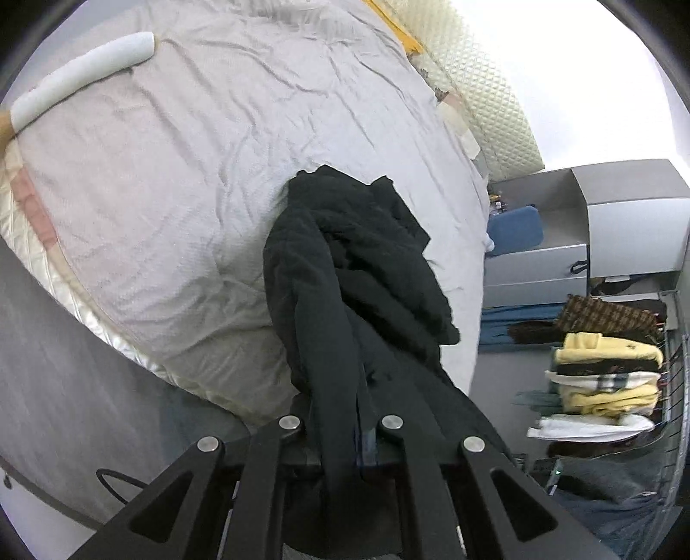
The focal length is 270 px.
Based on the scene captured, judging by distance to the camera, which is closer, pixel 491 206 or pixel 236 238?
pixel 236 238

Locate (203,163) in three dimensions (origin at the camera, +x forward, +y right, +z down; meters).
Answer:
(0.350, -0.230, -0.224)

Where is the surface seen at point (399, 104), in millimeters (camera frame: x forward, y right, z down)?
(820, 218, -767)

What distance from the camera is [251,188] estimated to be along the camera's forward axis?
1.367ft

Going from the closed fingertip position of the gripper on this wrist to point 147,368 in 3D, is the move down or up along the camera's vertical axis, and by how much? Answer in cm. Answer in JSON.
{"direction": "down", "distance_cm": 6.5}

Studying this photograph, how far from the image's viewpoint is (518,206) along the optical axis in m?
1.678

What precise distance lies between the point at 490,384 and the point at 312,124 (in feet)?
7.480

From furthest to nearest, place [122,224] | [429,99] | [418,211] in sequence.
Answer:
[429,99]
[418,211]
[122,224]

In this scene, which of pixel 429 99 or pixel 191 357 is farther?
pixel 429 99

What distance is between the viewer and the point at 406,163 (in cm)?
79.3

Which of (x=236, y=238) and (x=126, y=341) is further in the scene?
(x=236, y=238)

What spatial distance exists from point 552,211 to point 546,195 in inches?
5.79

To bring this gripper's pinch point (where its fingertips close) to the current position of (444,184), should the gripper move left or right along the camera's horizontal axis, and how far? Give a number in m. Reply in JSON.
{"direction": "right", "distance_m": 0.419}

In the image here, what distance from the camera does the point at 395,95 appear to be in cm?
81.3

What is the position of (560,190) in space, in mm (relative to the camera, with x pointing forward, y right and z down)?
(1354, 1613, -818)

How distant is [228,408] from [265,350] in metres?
0.116

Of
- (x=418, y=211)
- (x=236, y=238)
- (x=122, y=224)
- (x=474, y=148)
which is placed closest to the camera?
(x=122, y=224)

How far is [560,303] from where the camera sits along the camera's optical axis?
68.44 inches

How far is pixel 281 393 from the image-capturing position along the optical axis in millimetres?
429

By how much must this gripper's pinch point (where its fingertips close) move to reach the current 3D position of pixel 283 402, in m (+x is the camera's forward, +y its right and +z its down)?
(0.298, -0.104, 0.143)

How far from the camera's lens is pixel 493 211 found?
69.53 inches

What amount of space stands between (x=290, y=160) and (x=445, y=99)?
136.0cm

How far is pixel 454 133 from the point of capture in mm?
1176

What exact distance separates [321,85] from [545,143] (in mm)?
1677

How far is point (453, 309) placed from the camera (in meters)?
0.919

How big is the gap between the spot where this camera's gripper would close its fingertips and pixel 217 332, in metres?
0.301

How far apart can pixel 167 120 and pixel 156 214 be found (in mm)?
177
